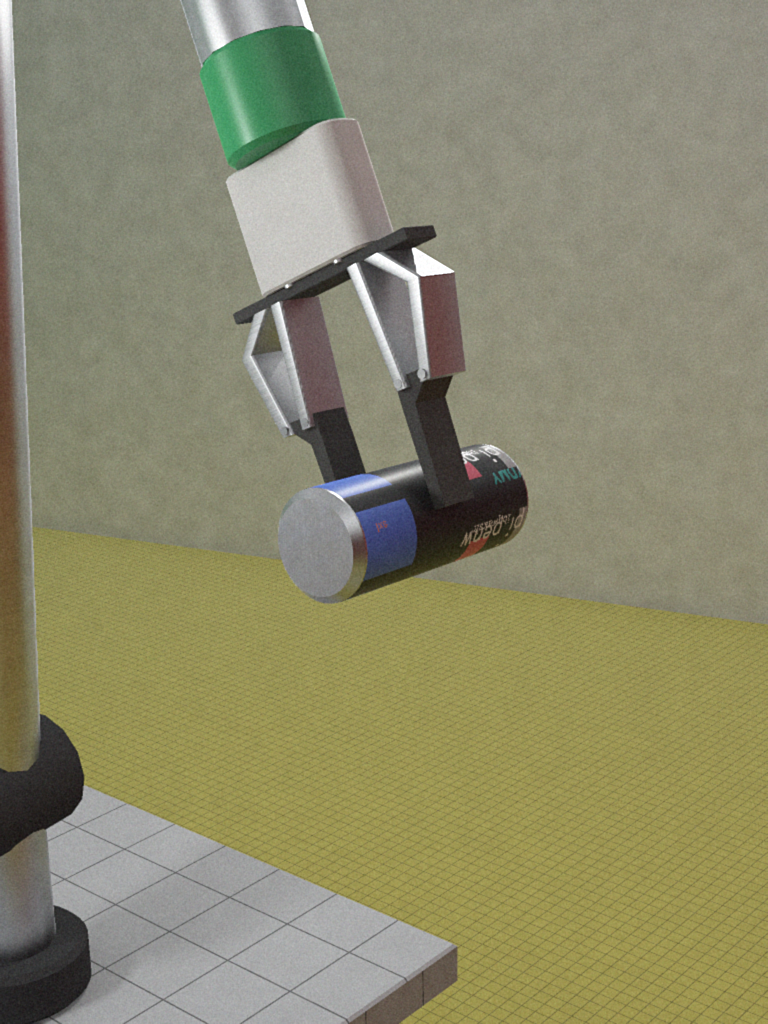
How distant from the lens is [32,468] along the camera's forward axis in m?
5.014

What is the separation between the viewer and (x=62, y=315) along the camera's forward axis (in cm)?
479.7

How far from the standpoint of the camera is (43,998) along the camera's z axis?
93.9 centimetres

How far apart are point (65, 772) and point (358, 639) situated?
307.0 cm

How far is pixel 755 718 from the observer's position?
11.382ft

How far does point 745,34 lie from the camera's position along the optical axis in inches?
144.96

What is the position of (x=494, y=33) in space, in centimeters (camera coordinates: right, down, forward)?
(28.5, -123.6, 395.3)

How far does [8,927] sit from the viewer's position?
3.082 feet

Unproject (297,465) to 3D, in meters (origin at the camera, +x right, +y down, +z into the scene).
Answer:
(-0.258, -0.139, 4.561)

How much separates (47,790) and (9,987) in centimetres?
12.1

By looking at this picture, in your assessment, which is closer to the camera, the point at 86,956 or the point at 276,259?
the point at 276,259

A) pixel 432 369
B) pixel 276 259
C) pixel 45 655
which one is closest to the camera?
pixel 432 369

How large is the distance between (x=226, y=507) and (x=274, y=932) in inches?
146.15

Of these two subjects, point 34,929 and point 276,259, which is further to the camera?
point 34,929

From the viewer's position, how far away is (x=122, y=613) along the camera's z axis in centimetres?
424.1

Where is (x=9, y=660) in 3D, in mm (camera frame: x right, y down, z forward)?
(-219, 87, 893)

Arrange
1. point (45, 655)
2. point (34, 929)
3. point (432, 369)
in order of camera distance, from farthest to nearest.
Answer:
point (45, 655)
point (34, 929)
point (432, 369)

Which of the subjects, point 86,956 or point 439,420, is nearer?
point 439,420

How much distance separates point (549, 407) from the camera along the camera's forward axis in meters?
4.157

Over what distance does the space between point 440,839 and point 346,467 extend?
2.309m

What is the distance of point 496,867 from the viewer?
2851mm

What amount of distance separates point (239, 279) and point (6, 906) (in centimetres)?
366.8

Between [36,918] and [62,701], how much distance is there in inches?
108.99
